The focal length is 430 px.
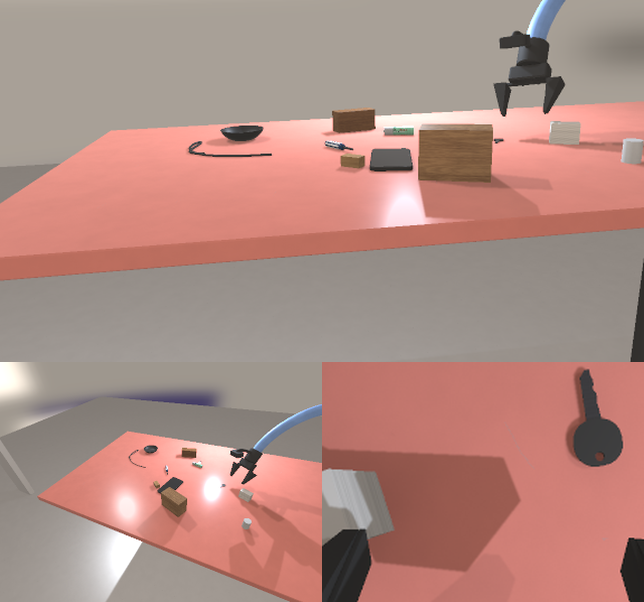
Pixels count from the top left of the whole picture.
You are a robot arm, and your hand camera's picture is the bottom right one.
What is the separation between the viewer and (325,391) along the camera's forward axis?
213 millimetres

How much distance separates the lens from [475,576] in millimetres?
200

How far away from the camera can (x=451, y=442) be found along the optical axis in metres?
0.20

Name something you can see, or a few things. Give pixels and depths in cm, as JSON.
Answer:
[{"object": "key", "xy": [595, 431], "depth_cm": 18.7}]

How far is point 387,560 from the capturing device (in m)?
0.21

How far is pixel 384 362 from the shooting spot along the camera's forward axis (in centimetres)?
20.8

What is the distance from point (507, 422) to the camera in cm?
19.8

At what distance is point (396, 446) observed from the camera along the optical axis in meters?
0.21
